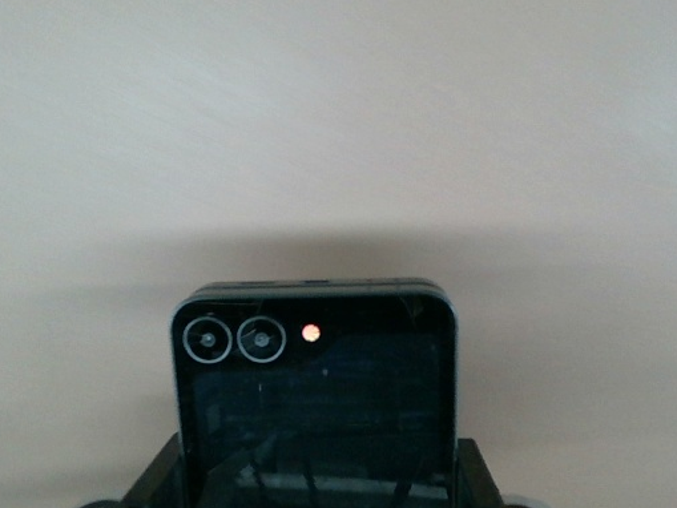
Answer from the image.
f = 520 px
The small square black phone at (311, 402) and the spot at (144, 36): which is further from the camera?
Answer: The spot at (144, 36)
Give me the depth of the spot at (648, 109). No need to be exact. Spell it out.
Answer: Nine inches
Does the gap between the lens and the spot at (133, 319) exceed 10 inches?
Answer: No
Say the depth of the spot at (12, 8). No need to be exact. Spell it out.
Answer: Eight inches
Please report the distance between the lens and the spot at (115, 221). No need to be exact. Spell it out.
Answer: Eight inches
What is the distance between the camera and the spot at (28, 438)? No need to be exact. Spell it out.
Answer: Nine inches
